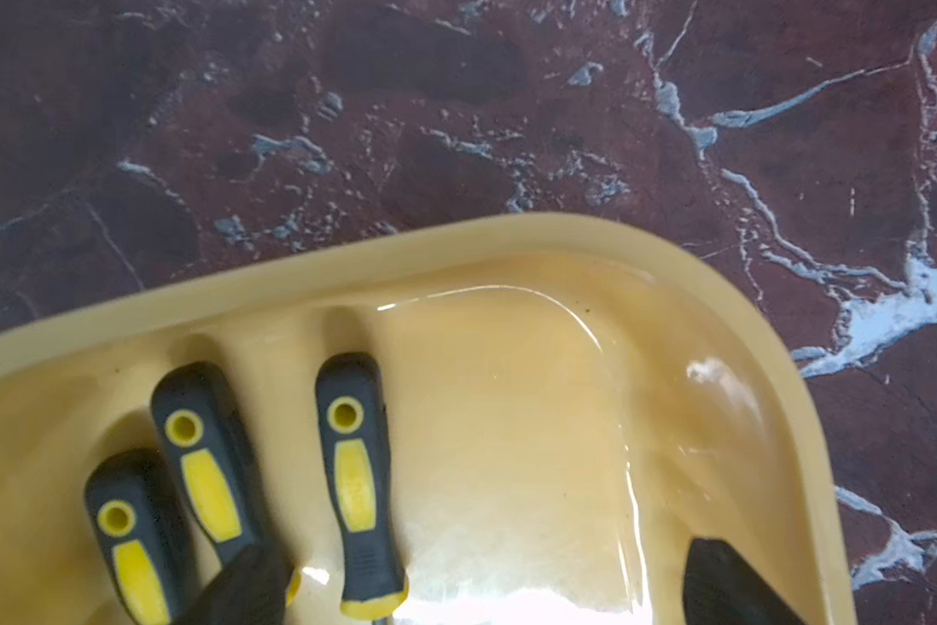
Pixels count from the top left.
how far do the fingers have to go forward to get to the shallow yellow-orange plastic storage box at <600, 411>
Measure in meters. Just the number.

0.057

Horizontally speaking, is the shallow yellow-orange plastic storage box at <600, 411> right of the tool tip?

Yes

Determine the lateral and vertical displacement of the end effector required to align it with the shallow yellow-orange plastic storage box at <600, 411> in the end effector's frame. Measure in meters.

right 0.032, then down 0.021

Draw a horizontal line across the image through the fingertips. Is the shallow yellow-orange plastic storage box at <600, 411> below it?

No

